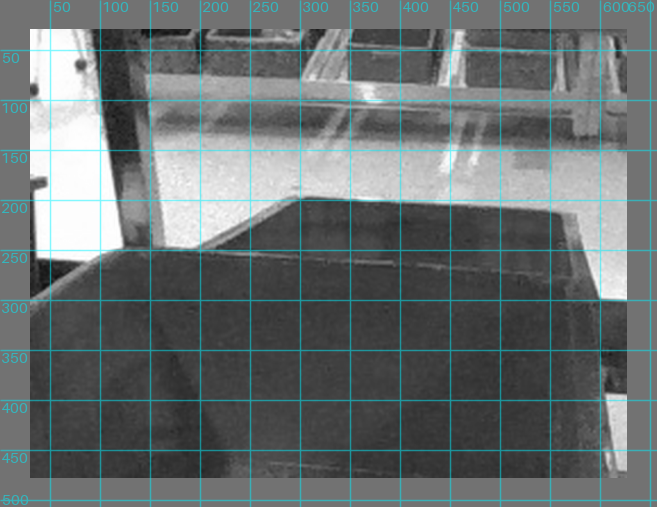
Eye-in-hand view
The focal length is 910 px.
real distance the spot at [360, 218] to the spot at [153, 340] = 47.9 cm
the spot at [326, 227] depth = 110.2 cm
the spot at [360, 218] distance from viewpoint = 110.7 cm
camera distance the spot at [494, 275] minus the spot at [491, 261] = -46.8 cm
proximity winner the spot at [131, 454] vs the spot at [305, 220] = The spot at [131, 454]
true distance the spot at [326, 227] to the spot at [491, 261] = 20.1 cm
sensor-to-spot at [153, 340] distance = 66.9 cm
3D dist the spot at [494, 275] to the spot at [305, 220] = 50.3 cm
